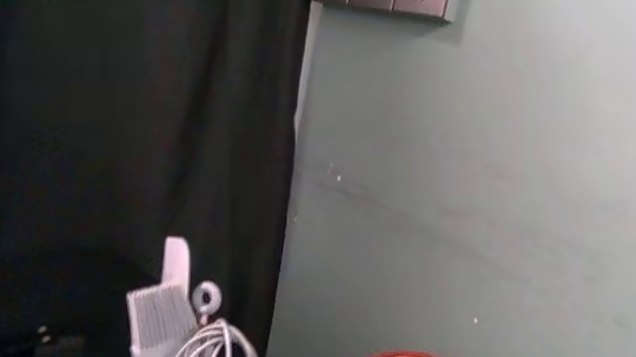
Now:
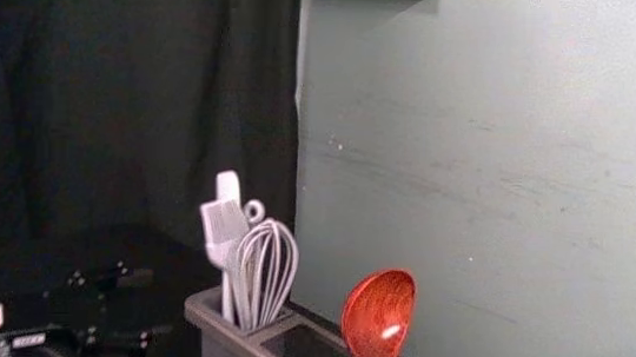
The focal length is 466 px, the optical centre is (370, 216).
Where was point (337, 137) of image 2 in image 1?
[337, 167]
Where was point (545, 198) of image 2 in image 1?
[569, 263]
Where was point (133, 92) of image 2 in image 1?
[109, 102]
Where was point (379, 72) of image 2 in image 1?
[390, 101]
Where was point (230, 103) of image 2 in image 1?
[220, 120]
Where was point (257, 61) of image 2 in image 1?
[255, 77]
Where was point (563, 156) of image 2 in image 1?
[594, 218]
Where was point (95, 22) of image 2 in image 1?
[70, 20]
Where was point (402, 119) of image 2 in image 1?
[411, 156]
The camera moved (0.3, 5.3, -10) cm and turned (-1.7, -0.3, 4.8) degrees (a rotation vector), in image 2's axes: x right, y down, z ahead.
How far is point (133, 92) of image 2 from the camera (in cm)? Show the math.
In image 1: (109, 102)
Lens distortion: small
Without the rotation = (109, 102) rotated by (1.7, 0.3, -4.8) degrees = (101, 110)
Shift in x = 101 - 133 = -32 px
Pixels from centre = 101 - 370 = -269 px
Depth = (focal length · move right - pixels from centre · move ahead) / shift = (466 · 0.3 - (-269) · (-10)) / (-32) = (139.8 - 2690) / (-32) = -2550.2 / (-32) = 79.7 cm
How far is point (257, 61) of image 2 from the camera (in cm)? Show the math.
In image 1: (255, 77)
Lens distortion: small
Without the rotation = (255, 77) rotated by (1.7, 0.3, -4.8) degrees = (245, 72)
Shift in x = 245 - 257 = -12 px
Pixels from centre = 245 - 370 = -125 px
Depth = (focal length · move right - pixels from centre · move ahead) / shift = (466 · 0.3 - (-125) · (-10)) / (-12) = (139.8 - 1250) / (-12) = -1110.2 / (-12) = 92.5 cm
